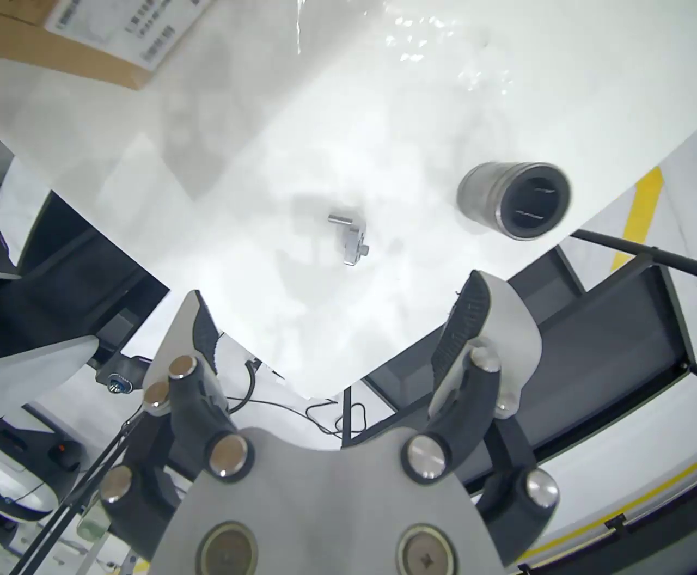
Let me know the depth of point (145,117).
The camera sees point (145,117) at a depth of 219 millimeters.
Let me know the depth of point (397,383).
The camera sees point (397,383) at a depth of 1027 millimeters.
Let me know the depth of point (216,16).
The camera sees point (216,16) at a depth of 186 millimeters.
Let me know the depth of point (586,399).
The camera sees point (586,399) at a depth of 566 millimeters.
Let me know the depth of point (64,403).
The camera sees point (64,403) at a depth of 1149 millimeters.
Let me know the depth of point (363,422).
The camera sees point (363,422) at a depth of 1124 millimeters.
